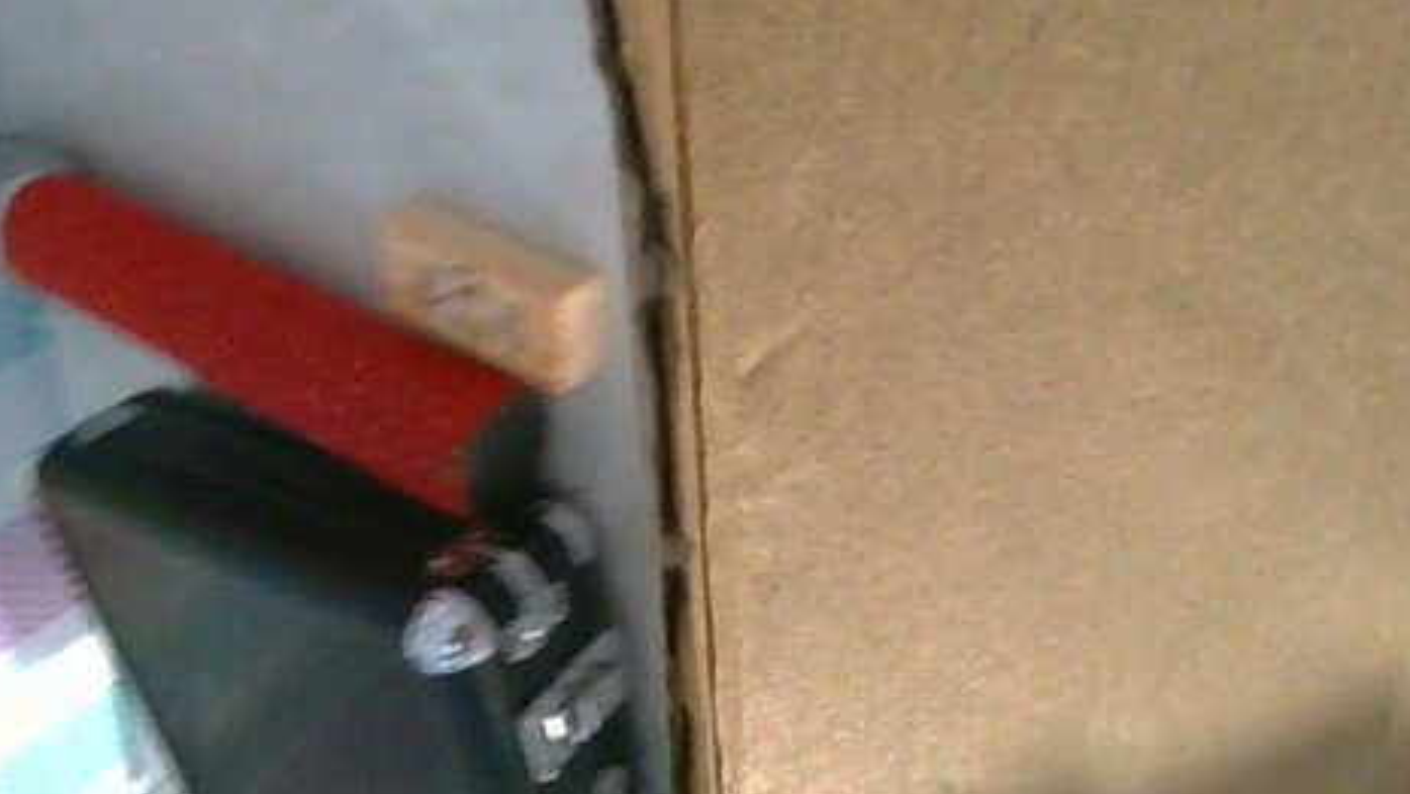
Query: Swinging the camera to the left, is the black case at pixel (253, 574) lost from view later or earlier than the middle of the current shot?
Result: later
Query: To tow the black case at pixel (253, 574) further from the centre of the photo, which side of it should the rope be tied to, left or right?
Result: left
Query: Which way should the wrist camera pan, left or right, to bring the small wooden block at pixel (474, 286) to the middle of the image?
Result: left
